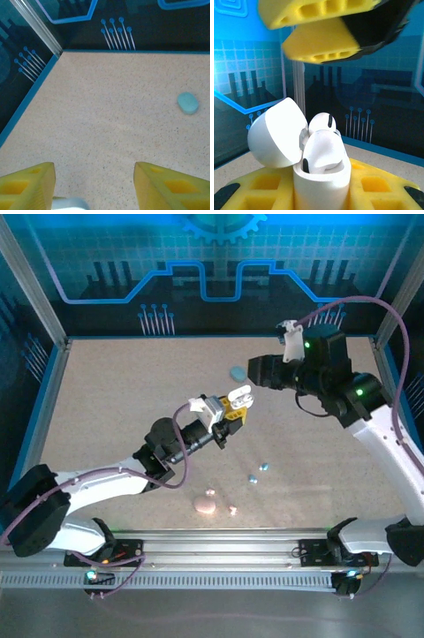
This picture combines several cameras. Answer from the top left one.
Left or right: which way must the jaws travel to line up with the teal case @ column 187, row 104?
Right!
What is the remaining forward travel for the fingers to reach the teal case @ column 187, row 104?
That'd be 32.7 cm.
